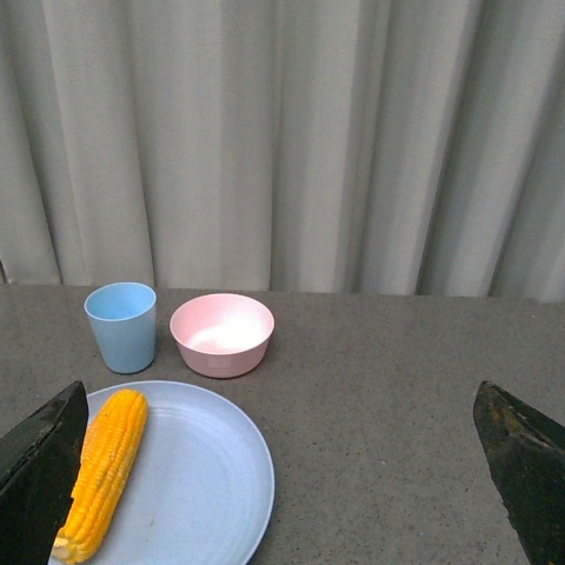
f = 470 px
[request] How far does the hand have to reach forward to get level with the corn at x=105, y=472? No need to be exact. Spell it out.
[reply] seventeen centimetres
[request] In end-effector terms, how much left/right and up/down until the tool tip points at the corn at x=105, y=472? No need to be exact. Spell it out.
[reply] left: eleven centimetres / down: twenty-four centimetres
